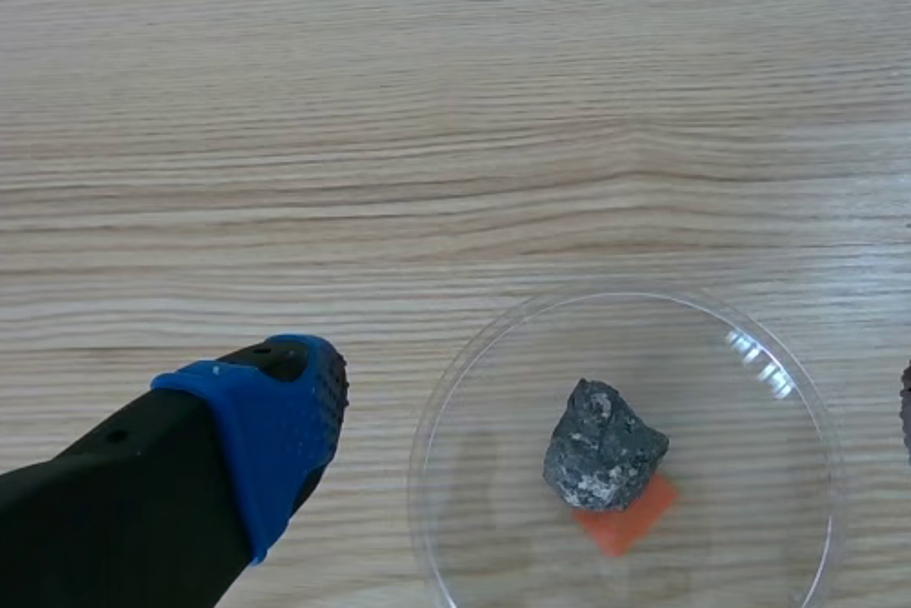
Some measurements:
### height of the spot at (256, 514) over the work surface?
about 7.7 cm

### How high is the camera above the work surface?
about 16.6 cm

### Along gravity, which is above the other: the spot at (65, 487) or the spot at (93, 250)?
the spot at (65, 487)

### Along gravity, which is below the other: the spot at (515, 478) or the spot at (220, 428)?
the spot at (515, 478)

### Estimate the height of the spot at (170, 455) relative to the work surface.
about 9.5 cm

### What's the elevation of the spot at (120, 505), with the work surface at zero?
about 10.1 cm

